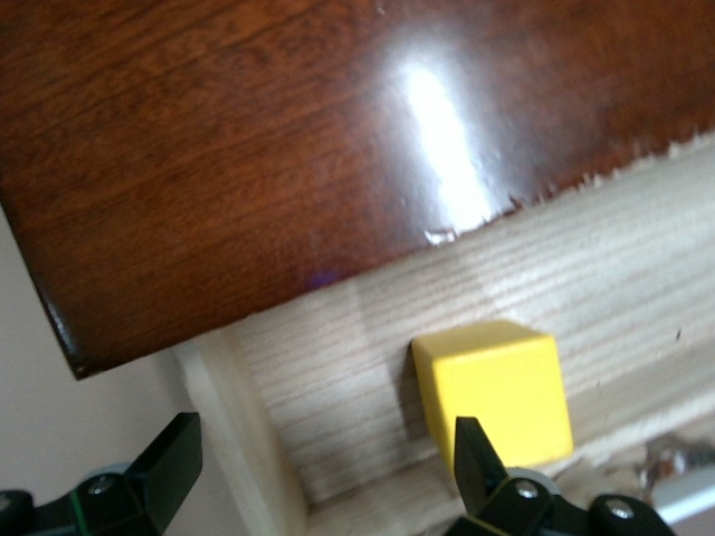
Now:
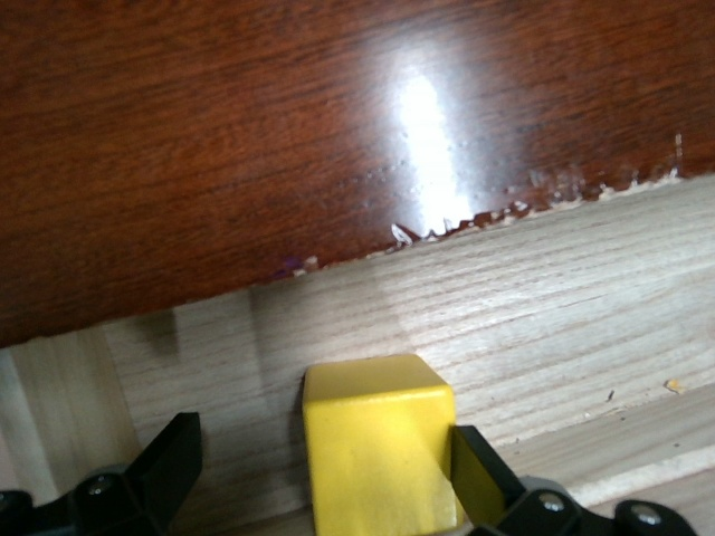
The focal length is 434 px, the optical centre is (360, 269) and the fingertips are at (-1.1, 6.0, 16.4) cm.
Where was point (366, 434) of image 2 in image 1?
[487, 381]
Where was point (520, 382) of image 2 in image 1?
[595, 331]
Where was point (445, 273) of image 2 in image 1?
[517, 241]
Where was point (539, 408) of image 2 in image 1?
[614, 352]
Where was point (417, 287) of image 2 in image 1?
[494, 257]
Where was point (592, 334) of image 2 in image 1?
[655, 282]
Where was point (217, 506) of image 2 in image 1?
[344, 466]
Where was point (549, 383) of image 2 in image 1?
[621, 329]
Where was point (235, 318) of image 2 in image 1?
[340, 303]
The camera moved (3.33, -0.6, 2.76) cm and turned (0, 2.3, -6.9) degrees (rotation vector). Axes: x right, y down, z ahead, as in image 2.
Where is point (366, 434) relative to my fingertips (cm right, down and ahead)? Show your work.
Match in image 1: (487, 381)
Lens distortion: small
Corrected for the turn = (487, 381) rotated by (0, -2.3, 6.9) degrees = (454, 393)
Parallax in x = 454 − 366 = 88 px
Pixels from centre = 454 − 360 = 94 px
Depth = (focal length × move right − pixels from centre × move ahead) ÷ parallax = (434 × 3.33 − 94 × 2.76) ÷ 88 = (1445.22 − 259.44) ÷ 88 = 1185.78 ÷ 88 = 13.5 cm
Right of the camera = (x − centre x) × depth ÷ focal length = (366 − 360) × 13.5 ÷ 434 = 0.2 cm
Down from the camera = (y − centre y) × depth ÷ focal length = (434 − 269) × 13.5 ÷ 434 = 5.1 cm
Offset = (right, down, depth) − fingertips = (0.2, 5.1, 13.5) − (-1.1, 6.0, 16.4) = (1.3, -0.9, -2.9) cm
Between the fingers? maybe
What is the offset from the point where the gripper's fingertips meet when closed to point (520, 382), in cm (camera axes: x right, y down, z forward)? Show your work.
Match in image 1: (595, 331)
Lens distortion: small
Corrected for the turn = (595, 331) rotated by (0, -2.3, 6.9) degrees = (564, 356)
Parallax in x = 564 − 520 = 44 px
Pixels from centre = 564 − 360 = 204 px
Depth = (focal length × move right − pixels from centre × move ahead) ÷ parallax = (434 × 3.33 − 204 × 2.76) ÷ 44 = (1445.22 − 563.04) ÷ 44 = 882.18 ÷ 44 = 20.0 cm
Right of the camera = (x − centre x) × depth ÷ focal length = (520 − 360) × 20.0 ÷ 434 = 7.4 cm
Down from the camera = (y − centre y) × depth ÷ focal length = (382 − 269) × 20.0 ÷ 434 = 5.2 cm
Offset = (right, down, depth) − fingertips = (7.4, 5.2, 20.0) − (-1.1, 6.0, 16.4) = (8.5, -0.8, 3.6) cm
Between the fingers? no
